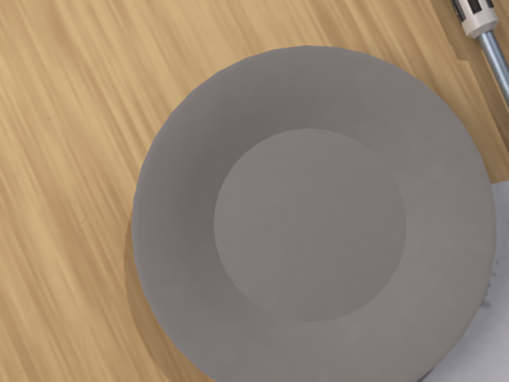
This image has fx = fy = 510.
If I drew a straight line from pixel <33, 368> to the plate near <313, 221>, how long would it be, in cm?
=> 15.8 centimetres
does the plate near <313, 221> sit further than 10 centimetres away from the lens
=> yes
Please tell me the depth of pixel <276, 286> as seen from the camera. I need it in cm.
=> 25.6 centimetres
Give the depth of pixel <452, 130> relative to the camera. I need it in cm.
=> 24.7 centimetres
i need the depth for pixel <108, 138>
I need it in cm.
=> 26.7 centimetres
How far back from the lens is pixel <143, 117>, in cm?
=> 26.8 centimetres
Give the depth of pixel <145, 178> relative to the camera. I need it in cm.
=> 24.4 centimetres
